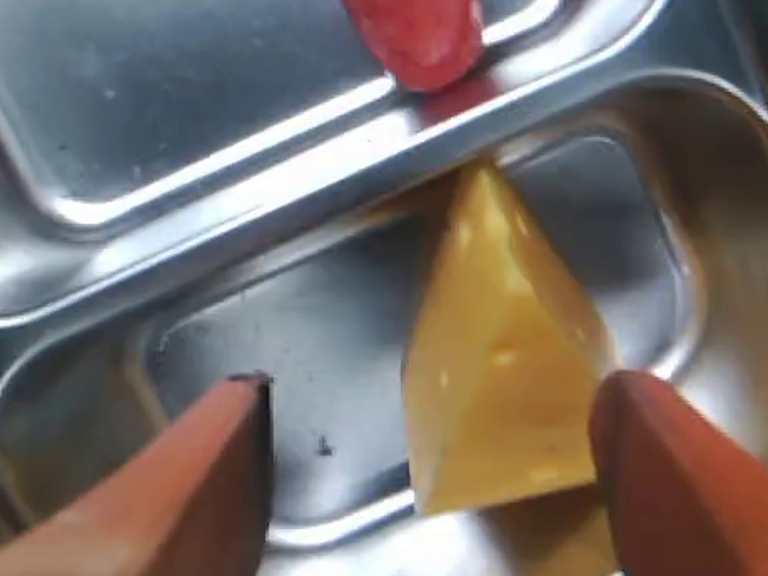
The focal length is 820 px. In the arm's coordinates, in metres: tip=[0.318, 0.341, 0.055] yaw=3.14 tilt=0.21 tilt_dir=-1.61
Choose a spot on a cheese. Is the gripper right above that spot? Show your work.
Cheese: pixel (500, 351)
Going straight down, the gripper lands at: (442, 383)
Gap right in the image ≈ 0.010 m
Gap up in the image ≈ 0.007 m
Image right, in the arm's axes = (cos(yaw), sin(yaw)) = (cos(3.14), sin(3.14)) = (-1.000, 0.002)
Image up, in the arm's axes = (-sin(yaw), cos(yaw)) = (-0.002, -1.000)
Move = gap right × image right + gap up × image up = 0.010 × (-1.000, 0.002) + 0.007 × (-0.002, -1.000) = (-0.010, -0.007) m
Target = tip + move = (0.318, 0.341) + (-0.010, -0.007) = (0.308, 0.334) m
Distance to move = √((-0.010)² + (-0.007)²) = 0.012 m
Lined up (within 0.02 m)? 0.012 < 0.02, so yes
